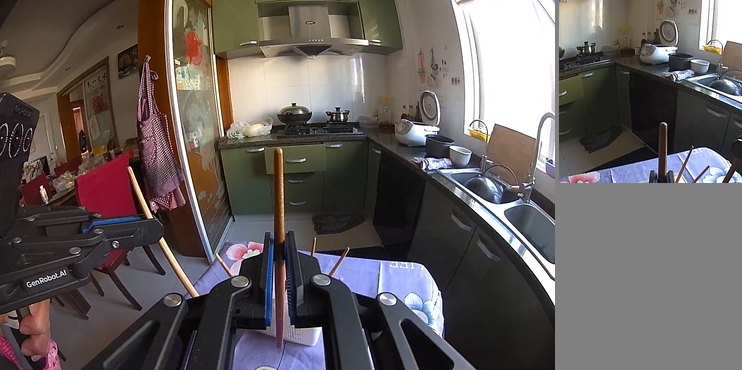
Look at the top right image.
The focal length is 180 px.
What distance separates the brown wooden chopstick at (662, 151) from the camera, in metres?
About 0.117 metres.
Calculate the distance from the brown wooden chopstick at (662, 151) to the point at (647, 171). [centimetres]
Roughly 47.9 centimetres in a straight line.
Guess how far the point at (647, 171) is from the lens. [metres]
That's 0.545 metres.
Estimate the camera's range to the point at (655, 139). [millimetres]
Roughly 1547 millimetres from the viewpoint.
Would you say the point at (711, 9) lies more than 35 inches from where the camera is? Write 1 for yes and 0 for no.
1
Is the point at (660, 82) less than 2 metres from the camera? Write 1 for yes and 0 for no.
1
